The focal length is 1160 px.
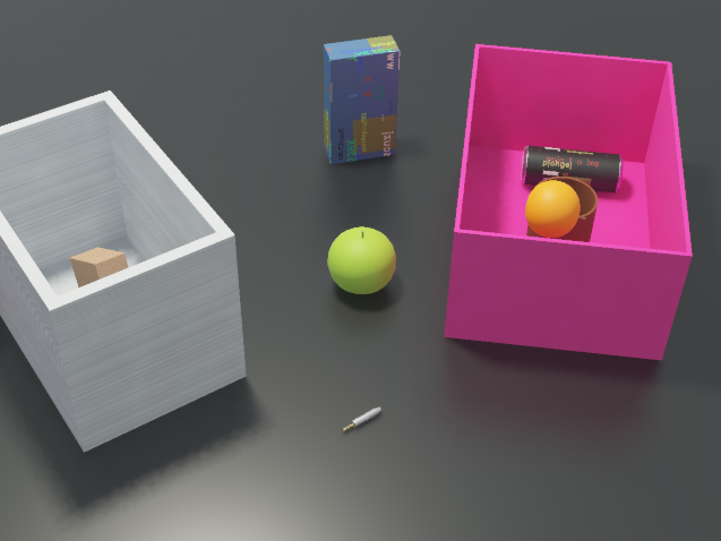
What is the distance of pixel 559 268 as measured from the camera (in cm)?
129.2

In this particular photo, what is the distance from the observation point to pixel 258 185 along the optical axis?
1593 mm

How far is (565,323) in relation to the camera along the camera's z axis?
4.428 ft

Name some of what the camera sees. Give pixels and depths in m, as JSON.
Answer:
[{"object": "box", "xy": [360, 99], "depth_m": 1.563}, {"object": "can", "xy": [573, 164], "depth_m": 1.557}]

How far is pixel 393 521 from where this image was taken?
1.204m

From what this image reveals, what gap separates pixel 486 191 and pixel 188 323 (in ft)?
1.727

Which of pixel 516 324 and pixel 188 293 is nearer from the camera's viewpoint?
pixel 188 293

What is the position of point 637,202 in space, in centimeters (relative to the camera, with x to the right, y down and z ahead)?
(37.9, -9.4, 157.6)

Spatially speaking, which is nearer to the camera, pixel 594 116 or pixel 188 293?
pixel 188 293

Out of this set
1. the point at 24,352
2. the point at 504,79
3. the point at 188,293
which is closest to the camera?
the point at 188,293

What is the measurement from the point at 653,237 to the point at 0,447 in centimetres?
83.4

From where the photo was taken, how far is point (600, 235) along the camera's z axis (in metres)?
1.525

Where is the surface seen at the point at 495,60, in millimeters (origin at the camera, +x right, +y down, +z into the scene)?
(181, -282, 1555)

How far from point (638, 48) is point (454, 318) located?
0.724m

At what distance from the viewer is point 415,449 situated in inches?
50.04

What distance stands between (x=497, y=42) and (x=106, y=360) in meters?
0.940

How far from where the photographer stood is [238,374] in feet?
4.375

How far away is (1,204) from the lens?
53.70 inches
